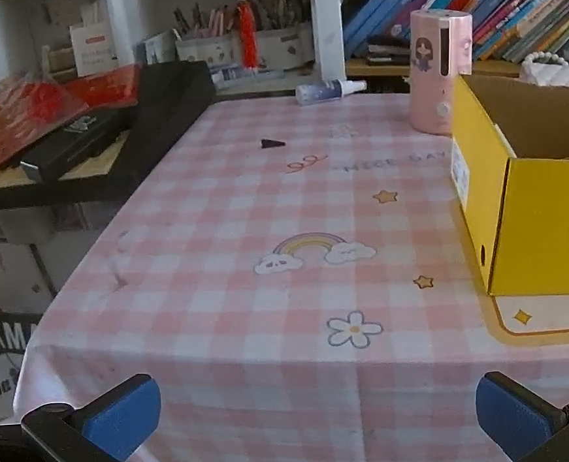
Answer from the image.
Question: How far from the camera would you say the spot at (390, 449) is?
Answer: 14.3 inches

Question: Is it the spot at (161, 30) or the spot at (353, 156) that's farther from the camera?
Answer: The spot at (161, 30)

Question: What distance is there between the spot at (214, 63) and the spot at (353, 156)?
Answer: 19.9 inches

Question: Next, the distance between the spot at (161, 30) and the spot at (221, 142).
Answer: 20.5 inches

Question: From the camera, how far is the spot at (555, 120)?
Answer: 18.1 inches

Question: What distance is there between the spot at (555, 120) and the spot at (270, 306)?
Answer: 14.2 inches

